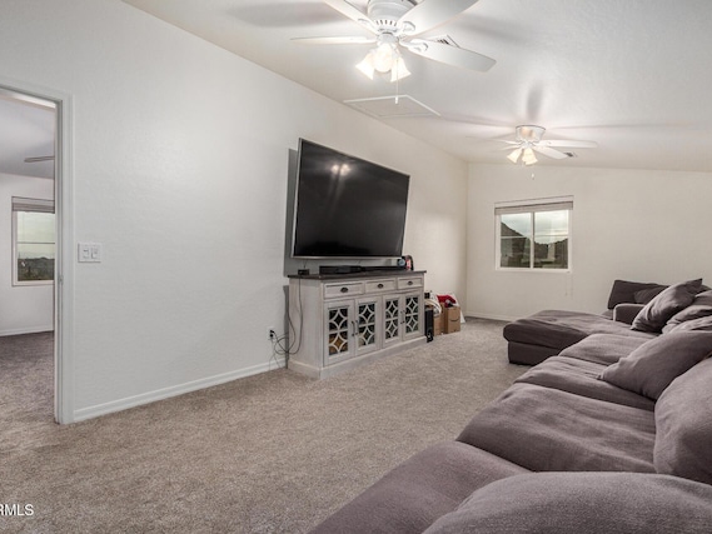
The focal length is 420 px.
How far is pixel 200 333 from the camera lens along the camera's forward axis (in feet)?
10.5

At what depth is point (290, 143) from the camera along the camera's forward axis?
3865mm

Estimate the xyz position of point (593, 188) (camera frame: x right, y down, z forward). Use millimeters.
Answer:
(3245, -1077, 5867)

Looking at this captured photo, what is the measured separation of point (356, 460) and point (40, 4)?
3.06 m

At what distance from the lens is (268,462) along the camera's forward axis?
2.09 metres

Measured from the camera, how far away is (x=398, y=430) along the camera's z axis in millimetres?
2490

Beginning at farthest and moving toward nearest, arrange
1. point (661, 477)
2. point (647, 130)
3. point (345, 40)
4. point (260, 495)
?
point (647, 130) → point (345, 40) → point (260, 495) → point (661, 477)

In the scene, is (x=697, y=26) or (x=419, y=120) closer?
(x=697, y=26)

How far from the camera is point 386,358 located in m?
4.21

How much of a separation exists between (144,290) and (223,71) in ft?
5.89

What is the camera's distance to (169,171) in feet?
9.79

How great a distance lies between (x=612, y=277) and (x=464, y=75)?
4.01 meters

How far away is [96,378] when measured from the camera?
8.60ft

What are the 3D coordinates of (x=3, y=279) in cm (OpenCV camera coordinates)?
(-468, 17, 549)

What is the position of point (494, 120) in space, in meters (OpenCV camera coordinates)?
(1.38, -1.46, 4.25)

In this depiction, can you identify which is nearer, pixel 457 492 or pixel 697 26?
pixel 457 492

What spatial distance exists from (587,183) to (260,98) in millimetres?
4627

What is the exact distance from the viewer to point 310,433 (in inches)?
95.7

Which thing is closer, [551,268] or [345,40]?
[345,40]

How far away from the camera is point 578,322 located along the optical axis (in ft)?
13.8

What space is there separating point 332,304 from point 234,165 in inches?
55.3

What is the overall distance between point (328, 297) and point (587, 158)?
150 inches

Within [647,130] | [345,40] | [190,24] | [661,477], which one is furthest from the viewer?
[647,130]
